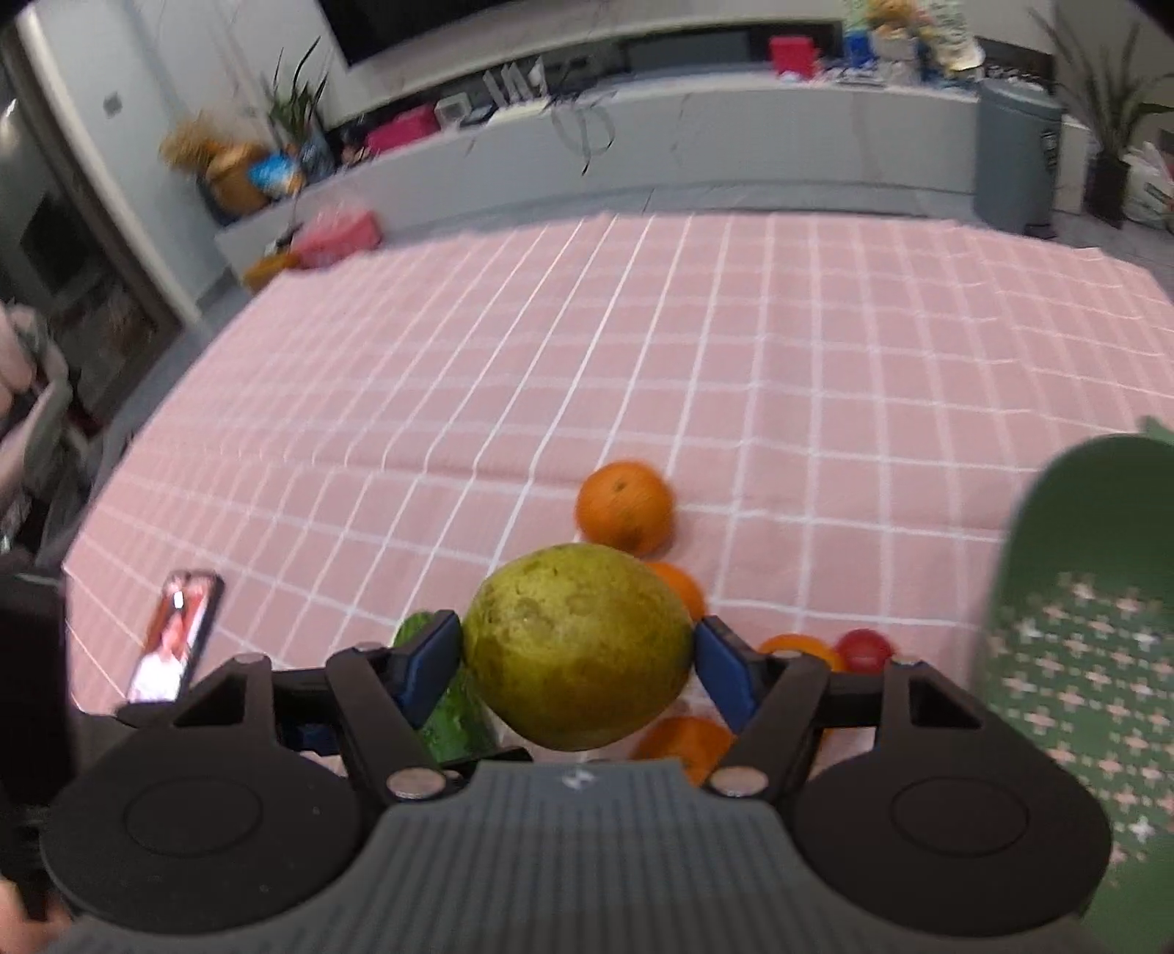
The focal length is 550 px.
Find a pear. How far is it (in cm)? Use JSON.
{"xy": [580, 646], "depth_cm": 11.1}
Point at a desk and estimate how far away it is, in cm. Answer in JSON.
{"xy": [661, 382], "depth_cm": 33.1}
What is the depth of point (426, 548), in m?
0.299
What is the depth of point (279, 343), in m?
0.547
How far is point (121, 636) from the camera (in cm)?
33.4
